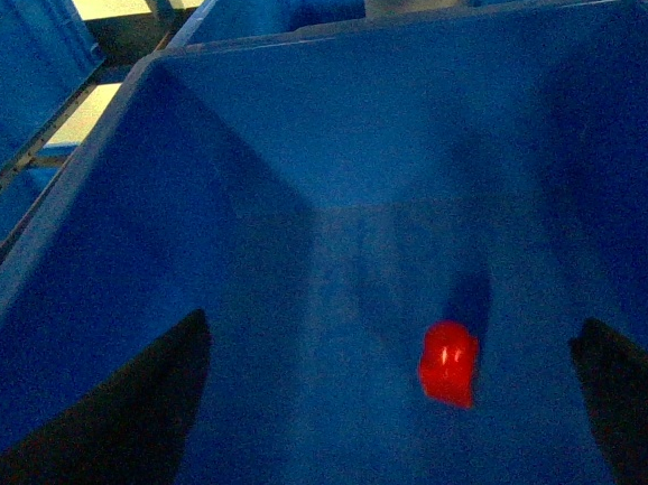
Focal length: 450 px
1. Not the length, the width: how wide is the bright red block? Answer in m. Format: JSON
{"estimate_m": 0.033}
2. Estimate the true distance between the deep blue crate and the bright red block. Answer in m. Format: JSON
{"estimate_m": 0.228}
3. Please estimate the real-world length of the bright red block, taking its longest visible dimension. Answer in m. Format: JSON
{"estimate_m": 0.054}
